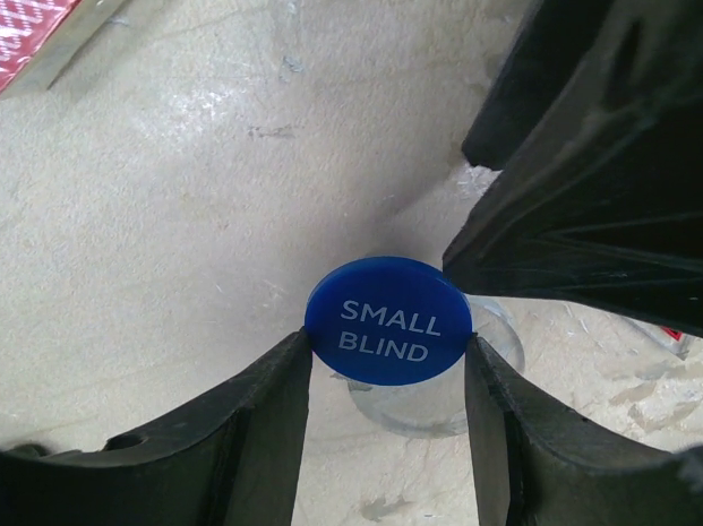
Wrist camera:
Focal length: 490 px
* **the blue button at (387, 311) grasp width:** 47 mm
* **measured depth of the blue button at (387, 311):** 136 mm
